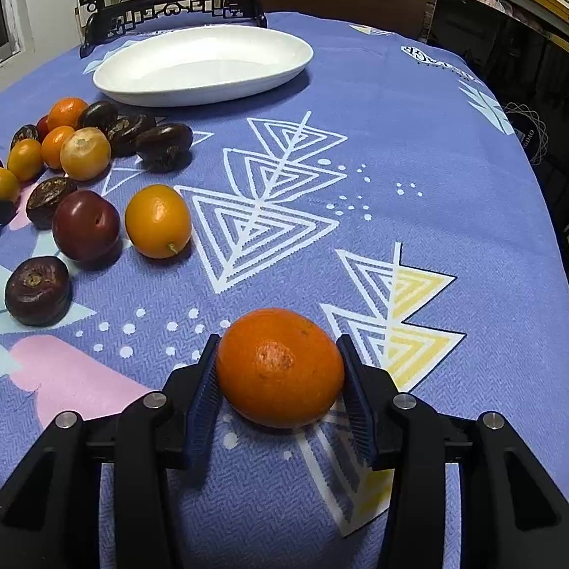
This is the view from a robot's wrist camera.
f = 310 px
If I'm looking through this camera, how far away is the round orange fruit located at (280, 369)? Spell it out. nine centimetres
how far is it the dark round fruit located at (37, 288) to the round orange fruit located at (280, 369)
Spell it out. thirteen centimetres
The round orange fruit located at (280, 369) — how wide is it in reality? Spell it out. four centimetres
